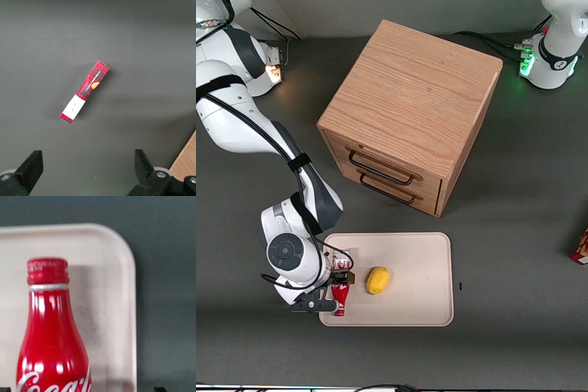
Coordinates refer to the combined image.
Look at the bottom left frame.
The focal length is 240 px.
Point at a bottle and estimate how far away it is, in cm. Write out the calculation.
Position in the image: (54, 378)
Opposite edges: (18, 358), (87, 357)
Size in pixels = sqrt((87 - 18)**2 + (358 - 357)**2) = 69 px
Actual size ~ 4.4 cm
Depth = focal length * actual size / size in pixels = 240 * 4.4 / 69 = 15.3 cm
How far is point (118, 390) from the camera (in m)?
0.199
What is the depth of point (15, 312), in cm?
19.9
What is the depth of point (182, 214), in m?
0.189
